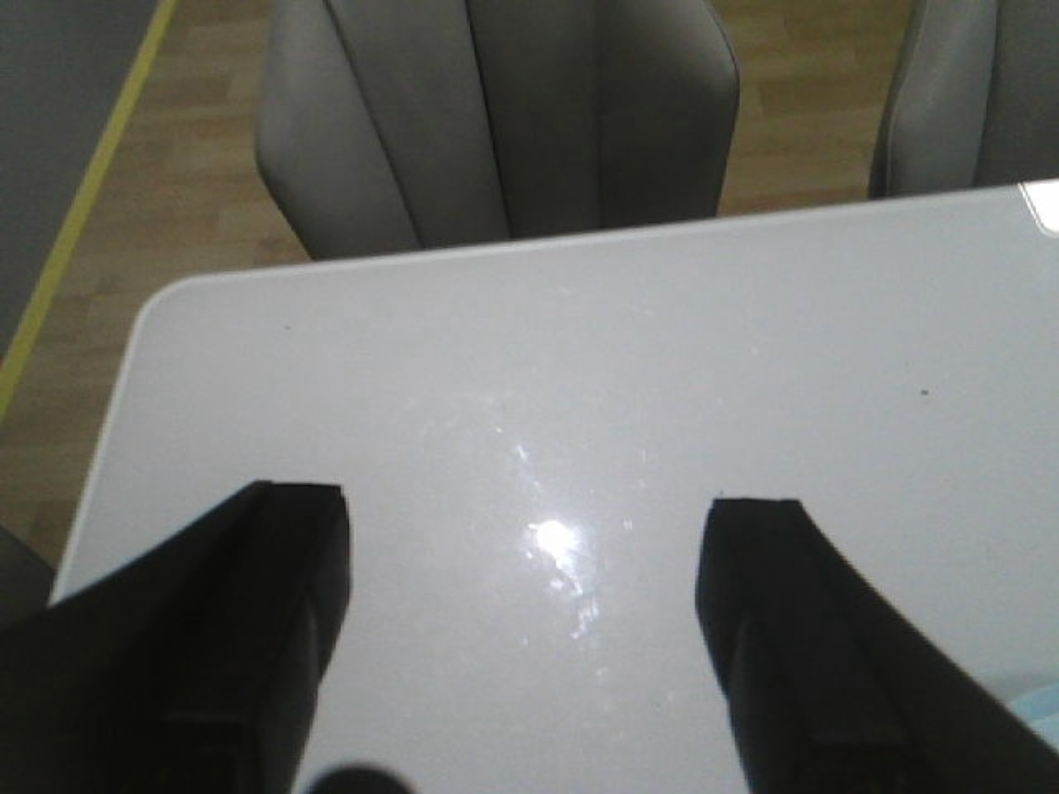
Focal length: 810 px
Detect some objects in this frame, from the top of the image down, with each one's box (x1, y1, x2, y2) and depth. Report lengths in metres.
- gray chair: [256, 0, 738, 258]; 0.867 m
- gray chair: [869, 0, 1059, 197]; 0.738 m
- light blue object: [1008, 683, 1059, 749]; 0.451 m

